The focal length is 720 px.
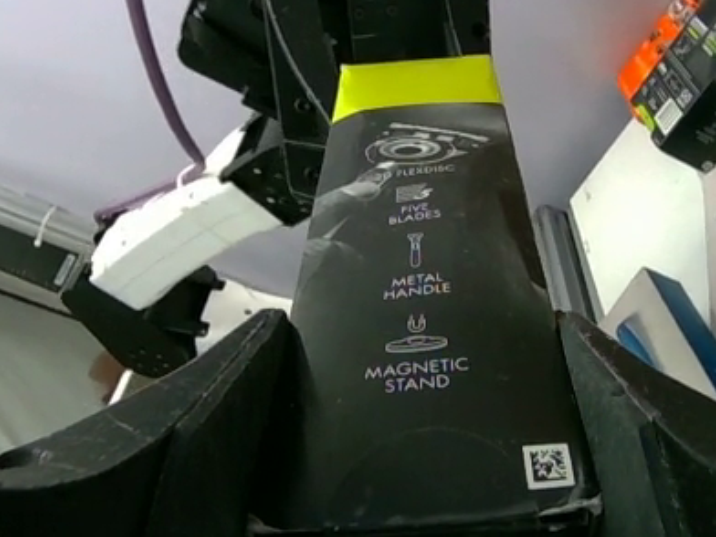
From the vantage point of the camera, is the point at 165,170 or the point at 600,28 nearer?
the point at 600,28

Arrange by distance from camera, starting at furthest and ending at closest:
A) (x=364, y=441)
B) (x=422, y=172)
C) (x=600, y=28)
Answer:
(x=600, y=28)
(x=422, y=172)
(x=364, y=441)

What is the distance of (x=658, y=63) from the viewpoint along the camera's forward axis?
2.024ft

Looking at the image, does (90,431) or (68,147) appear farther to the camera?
(68,147)

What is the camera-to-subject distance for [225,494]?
0.09 meters

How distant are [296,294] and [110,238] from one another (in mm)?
460

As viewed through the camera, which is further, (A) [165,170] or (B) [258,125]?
(A) [165,170]

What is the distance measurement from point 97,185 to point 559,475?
34.40 inches

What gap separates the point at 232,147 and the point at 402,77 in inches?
10.71

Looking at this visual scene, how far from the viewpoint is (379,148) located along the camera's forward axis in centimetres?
18.9

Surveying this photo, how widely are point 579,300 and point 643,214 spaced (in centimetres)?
11.3

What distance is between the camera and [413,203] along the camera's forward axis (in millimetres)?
166

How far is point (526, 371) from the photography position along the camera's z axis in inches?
4.76

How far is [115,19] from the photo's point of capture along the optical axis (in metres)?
0.76

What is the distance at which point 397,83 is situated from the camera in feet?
0.72

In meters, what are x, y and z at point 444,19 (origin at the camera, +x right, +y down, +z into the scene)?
(0.036, -0.104, 0.293)

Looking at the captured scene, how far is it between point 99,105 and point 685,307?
2.153 feet

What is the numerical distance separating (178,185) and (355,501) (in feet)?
1.45

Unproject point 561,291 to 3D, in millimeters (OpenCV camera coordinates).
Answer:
(217, 24, 752)

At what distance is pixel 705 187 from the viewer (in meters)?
0.52

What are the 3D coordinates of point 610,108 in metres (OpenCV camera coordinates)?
(0.285, -0.180, 0.779)

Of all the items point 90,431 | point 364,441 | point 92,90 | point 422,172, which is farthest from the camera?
point 92,90

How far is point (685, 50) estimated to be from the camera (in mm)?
581
